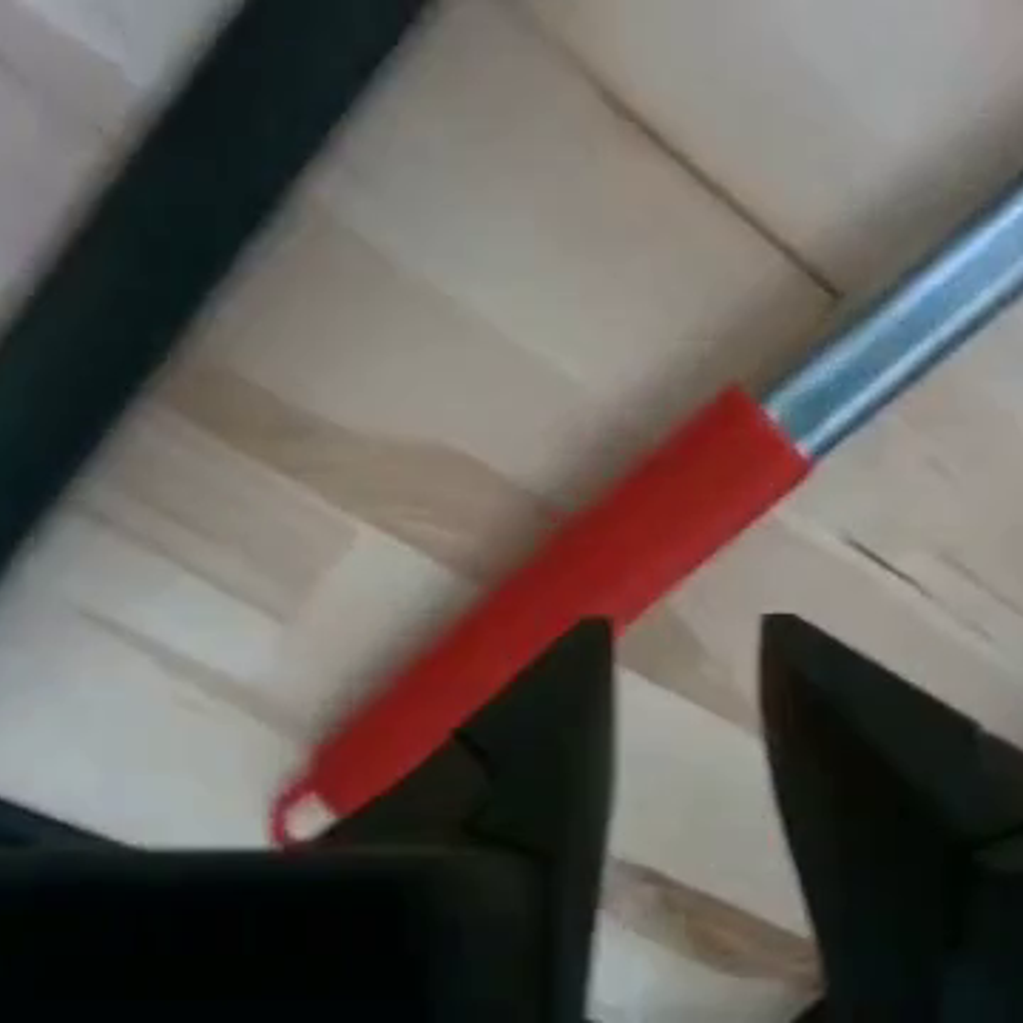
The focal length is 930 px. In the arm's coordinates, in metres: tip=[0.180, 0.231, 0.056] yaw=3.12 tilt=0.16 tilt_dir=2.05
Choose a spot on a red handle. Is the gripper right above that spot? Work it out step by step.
Red handle: pixel (723, 470)
Going straight down, the gripper lands at: (655, 444)
Gap right in the picture ≈ 0.011 m
Gap up in the picture ≈ -0.002 m
Picture right, in the arm's axes = (cos(yaw), sin(yaw)) = (cos(3.12), sin(3.12)) = (-1.000, 0.022)
Picture up, in the arm's axes = (-sin(yaw), cos(yaw)) = (-0.022, -1.000)
Move = gap right × picture right + gap up × picture up = 0.011 × (-1.000, 0.022) + (-0.002) × (-0.022, -1.000) = (-0.011, 0.002) m
Goal = tip + move = (0.180, 0.231) + (-0.011, 0.002) = (0.169, 0.233) m
Distance to move = √((-0.011)² + 0.002²) = 0.011 m
Lined up (within 0.02 m)? 0.011 < 0.02, so yes
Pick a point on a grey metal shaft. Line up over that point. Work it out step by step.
Grey metal shaft: pixel (924, 302)
Going straight down, the gripper lands at: (655, 444)
Gap right in the picture ≈ 0.043 m
Gap up in the picture ≈ 0.026 m
Picture right, in the arm's axes = (cos(yaw), sin(yaw)) = (cos(3.12), sin(3.12)) = (-1.000, 0.022)
Picture up, in the arm's axes = (-sin(yaw), cos(yaw)) = (-0.022, -1.000)
Move = gap right × picture right + gap up × picture up = 0.043 × (-1.000, 0.022) + 0.026 × (-0.022, -1.000) = (-0.044, -0.025) m
Goal = tip + move = (0.180, 0.231) + (-0.044, -0.025) = (0.136, 0.206) m
Distance to move = √((-0.044)² + (-0.025)²) = 0.051 m
Lined up to begin with (within 0.02 m)? 0.051 ≥ 0.02, so no
